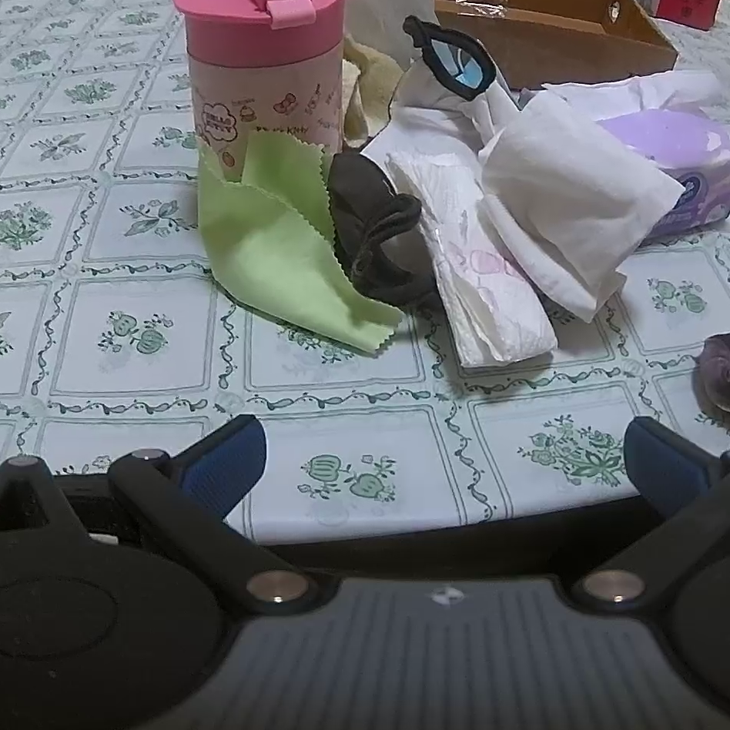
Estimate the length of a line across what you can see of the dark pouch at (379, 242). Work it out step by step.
Actual size: about 7.3 cm
Edges: (366, 157), (390, 305)
Apparent size = sqrt((390 - 366)^2 + (305 - 157)^2) = 150 px
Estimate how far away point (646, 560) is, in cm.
6.4
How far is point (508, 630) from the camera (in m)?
0.053
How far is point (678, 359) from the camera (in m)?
0.294
